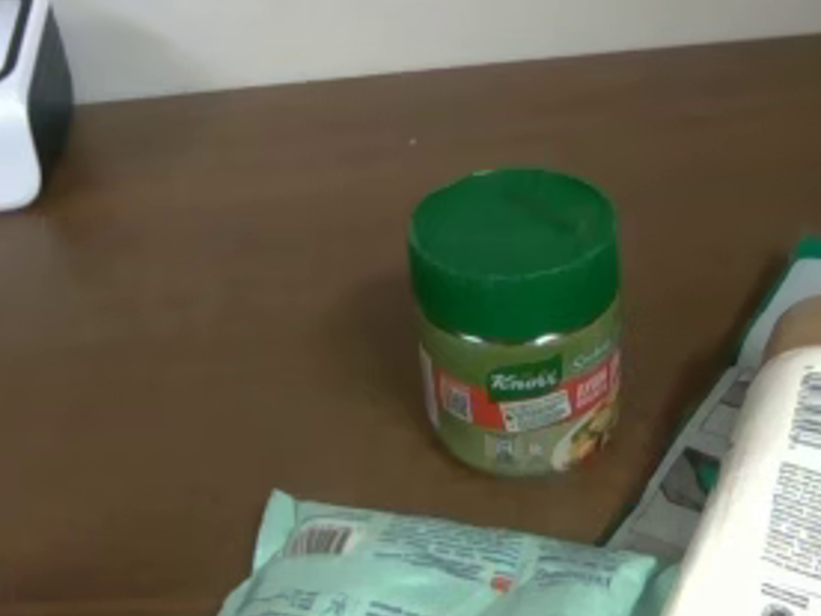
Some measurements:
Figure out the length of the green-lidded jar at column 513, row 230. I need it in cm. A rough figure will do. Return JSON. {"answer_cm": 10}
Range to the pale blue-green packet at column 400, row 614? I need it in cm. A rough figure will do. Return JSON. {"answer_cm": 24}
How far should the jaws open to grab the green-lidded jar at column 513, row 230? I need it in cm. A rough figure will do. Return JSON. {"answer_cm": 6}
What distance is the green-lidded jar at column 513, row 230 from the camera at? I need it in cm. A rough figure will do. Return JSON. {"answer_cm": 30}
